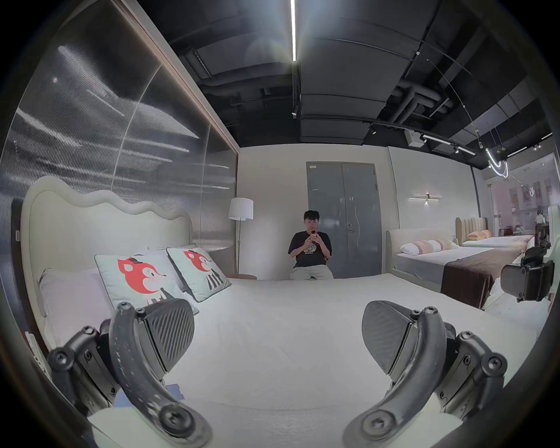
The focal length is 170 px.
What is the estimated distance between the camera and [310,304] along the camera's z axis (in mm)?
865

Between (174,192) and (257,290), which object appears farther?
(174,192)

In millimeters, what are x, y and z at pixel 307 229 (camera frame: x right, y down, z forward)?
(342, 67, 2075)

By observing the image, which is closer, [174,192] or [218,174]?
[174,192]

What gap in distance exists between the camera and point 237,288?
1191 mm

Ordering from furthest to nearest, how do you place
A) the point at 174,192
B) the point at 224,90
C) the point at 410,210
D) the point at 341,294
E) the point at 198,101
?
1. the point at 410,210
2. the point at 224,90
3. the point at 198,101
4. the point at 174,192
5. the point at 341,294

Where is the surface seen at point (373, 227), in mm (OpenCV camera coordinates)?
(1813, 63, 2909)

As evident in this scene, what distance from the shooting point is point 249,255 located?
9.906 feet

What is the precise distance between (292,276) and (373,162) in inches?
114.38

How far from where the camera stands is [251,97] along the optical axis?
2.84m

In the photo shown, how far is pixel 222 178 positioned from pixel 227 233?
932 mm

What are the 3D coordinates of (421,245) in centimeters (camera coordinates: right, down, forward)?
(251.3, 38.1, 225.4)

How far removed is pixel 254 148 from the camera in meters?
3.26

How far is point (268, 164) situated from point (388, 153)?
2.67 m

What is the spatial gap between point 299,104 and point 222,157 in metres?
1.51

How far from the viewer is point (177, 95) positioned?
1.22 metres

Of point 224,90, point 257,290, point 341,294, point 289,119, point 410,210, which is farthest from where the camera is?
point 289,119

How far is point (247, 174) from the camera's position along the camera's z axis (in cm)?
321.6

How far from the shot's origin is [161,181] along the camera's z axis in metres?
1.20

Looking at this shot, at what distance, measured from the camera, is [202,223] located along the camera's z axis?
1.95 meters

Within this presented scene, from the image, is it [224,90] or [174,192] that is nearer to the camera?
[174,192]

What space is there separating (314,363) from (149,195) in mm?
1481

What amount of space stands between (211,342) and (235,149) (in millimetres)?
3336
